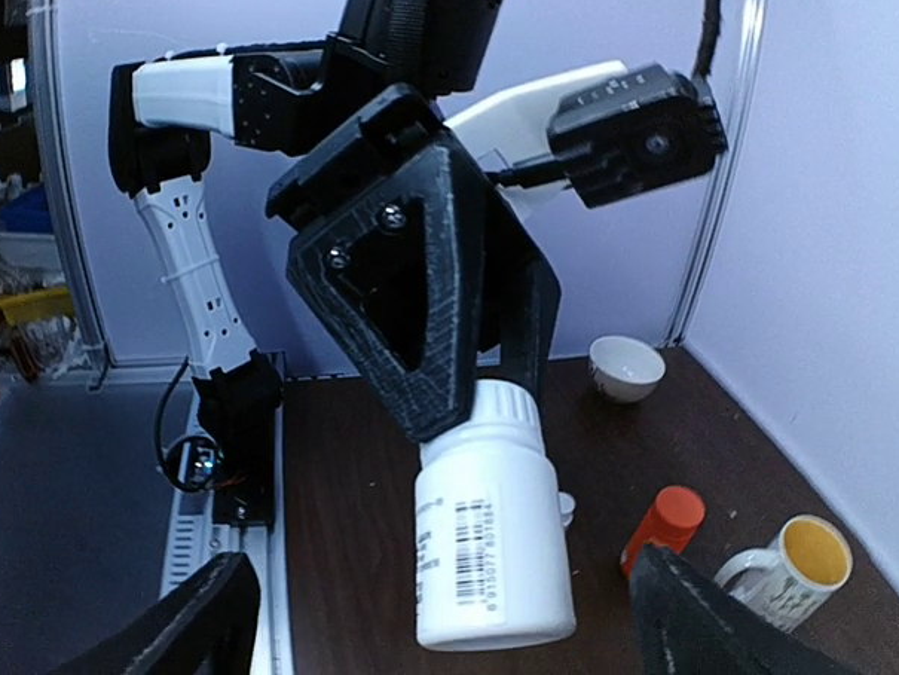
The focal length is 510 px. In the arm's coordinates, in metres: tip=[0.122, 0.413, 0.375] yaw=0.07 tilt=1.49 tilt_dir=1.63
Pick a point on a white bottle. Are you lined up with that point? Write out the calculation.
White bottle: pixel (494, 577)
Going straight down, the gripper lands at: (444, 584)
Gap right in the picture ~ 0.008 m
Gap up in the picture ~ -0.005 m
Picture right, in the arm's axes = (cos(yaw), sin(yaw)) = (cos(0.07), sin(0.07)) = (0.998, 0.070)
Picture up, in the arm's axes = (-sin(yaw), cos(yaw)) = (-0.070, 0.998)
Move = gap right * picture right + gap up * picture up = 0.008 * (0.998, 0.070) + (-0.005) * (-0.070, 0.998) = (0.008, -0.004) m
New position = tip + move = (0.122, 0.413) + (0.008, -0.004) = (0.130, 0.409) m
Distance to move = sqrt(0.008**2 + (-0.004)**2) = 0.009 m
Lined up (within 0.02 m)? 0.009 < 0.02, so yes
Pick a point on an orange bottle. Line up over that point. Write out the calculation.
Orange bottle: pixel (675, 515)
Going straight down, the gripper lands at: (444, 584)
Gap right in the picture ~ 0.238 m
Gap up in the picture ~ 0.213 m
Picture right, in the arm's axes = (cos(yaw), sin(yaw)) = (cos(0.07), sin(0.07)) = (0.998, 0.070)
Picture up, in the arm's axes = (-sin(yaw), cos(yaw)) = (-0.070, 0.998)
Move = gap right * picture right + gap up * picture up = 0.238 * (0.998, 0.070) + 0.213 * (-0.070, 0.998) = (0.223, 0.229) m
New position = tip + move = (0.122, 0.413) + (0.223, 0.229) = (0.345, 0.642) m
Distance to move = sqrt(0.223**2 + 0.229**2) = 0.320 m
Lined up to begin with (within 0.02 m)? 0.320 >= 0.02, so no
